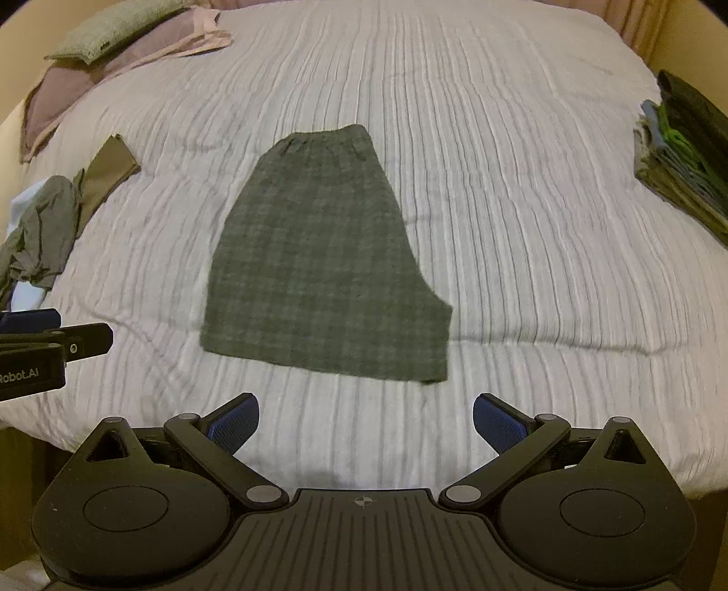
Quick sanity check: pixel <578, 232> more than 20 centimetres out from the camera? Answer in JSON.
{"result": true}
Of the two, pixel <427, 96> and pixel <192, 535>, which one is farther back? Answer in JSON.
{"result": "pixel <427, 96>"}
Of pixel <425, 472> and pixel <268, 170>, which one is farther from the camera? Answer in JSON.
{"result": "pixel <268, 170>"}
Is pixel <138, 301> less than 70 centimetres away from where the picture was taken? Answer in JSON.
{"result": true}
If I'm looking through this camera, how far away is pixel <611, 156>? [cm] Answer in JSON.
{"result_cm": 43.8}
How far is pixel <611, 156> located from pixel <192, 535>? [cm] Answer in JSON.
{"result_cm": 70.3}
